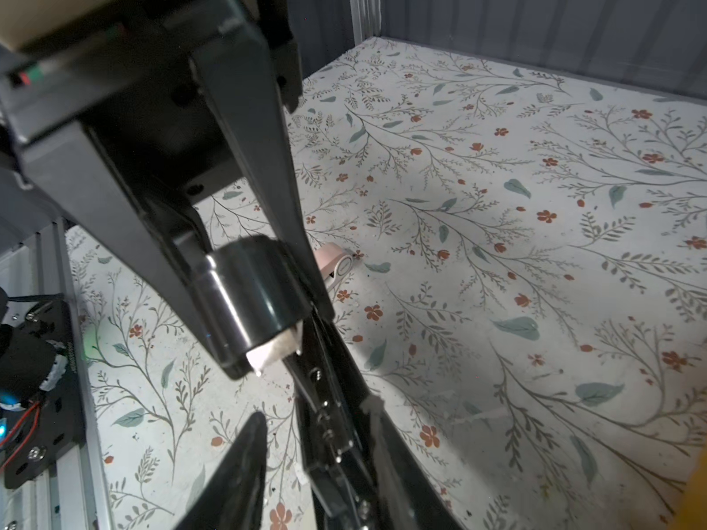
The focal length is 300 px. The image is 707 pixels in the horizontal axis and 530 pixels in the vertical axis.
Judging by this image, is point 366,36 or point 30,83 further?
point 366,36

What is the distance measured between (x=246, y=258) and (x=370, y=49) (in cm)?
69.3

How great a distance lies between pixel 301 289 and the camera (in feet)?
0.26

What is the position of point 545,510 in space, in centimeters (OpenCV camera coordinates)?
(11.9, 14.4, 20.6)

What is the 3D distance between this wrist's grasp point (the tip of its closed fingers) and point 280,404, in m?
0.18

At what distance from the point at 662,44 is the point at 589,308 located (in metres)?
0.37

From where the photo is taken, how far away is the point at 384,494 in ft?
0.25

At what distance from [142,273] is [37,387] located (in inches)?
13.87

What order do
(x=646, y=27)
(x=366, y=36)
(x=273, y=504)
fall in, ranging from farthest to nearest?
(x=366, y=36) > (x=646, y=27) > (x=273, y=504)

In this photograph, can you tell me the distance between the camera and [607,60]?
17.95 inches

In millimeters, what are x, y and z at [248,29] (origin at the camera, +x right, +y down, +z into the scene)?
(-28, -58, 74)

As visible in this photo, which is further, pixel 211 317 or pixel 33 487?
pixel 33 487

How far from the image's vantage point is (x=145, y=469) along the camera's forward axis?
24.0 centimetres

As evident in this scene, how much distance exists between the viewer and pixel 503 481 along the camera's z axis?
216 mm

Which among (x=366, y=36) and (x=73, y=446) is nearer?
(x=73, y=446)

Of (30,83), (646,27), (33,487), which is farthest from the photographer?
(646,27)

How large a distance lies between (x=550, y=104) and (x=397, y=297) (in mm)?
340

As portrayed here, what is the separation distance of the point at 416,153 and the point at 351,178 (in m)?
0.09

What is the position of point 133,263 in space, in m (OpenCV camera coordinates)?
(-0.061, -0.001, 0.076)

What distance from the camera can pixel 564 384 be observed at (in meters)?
0.24

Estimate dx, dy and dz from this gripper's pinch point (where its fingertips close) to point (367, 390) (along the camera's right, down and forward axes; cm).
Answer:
(1.7, -0.9, 0.7)

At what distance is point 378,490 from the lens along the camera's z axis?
0.09 metres

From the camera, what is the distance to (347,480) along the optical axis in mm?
90

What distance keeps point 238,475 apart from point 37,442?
355mm

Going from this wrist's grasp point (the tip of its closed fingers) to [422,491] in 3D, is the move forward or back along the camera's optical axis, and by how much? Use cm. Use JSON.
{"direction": "back", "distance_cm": 3.0}

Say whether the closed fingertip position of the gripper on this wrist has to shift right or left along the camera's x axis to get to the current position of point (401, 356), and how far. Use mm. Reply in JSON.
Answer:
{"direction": "right", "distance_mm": 53}

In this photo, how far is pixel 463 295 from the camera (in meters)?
0.29
